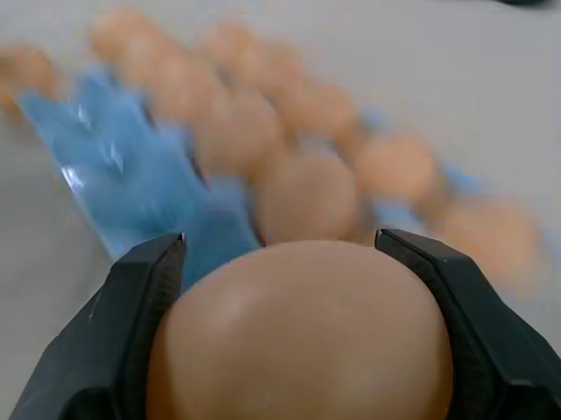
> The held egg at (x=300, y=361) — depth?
6.0 cm
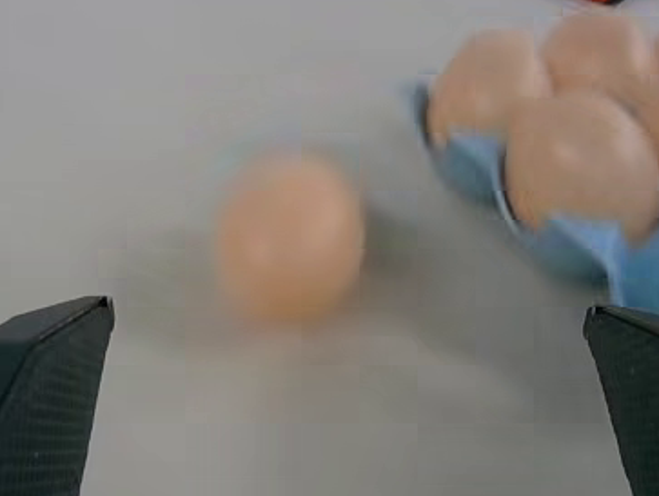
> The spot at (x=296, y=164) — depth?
18.9 cm
